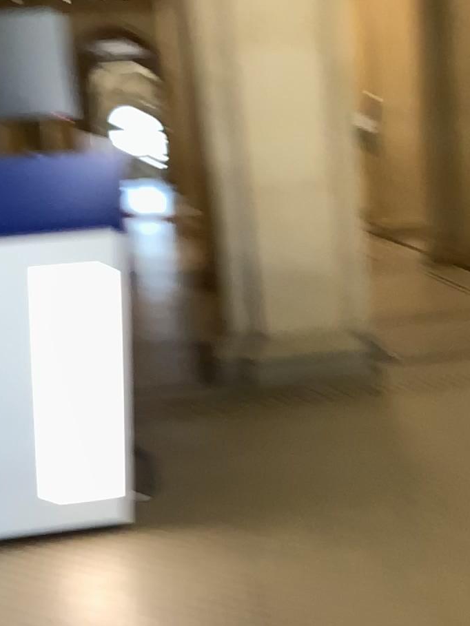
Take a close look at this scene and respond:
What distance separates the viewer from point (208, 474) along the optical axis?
4.88 m

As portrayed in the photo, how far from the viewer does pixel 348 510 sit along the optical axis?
423cm

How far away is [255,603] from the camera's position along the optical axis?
11.3 ft

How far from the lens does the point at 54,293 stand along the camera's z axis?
4.21 metres

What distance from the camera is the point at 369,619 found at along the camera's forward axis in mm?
3239

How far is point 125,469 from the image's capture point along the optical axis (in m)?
4.39

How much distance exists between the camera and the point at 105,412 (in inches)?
169
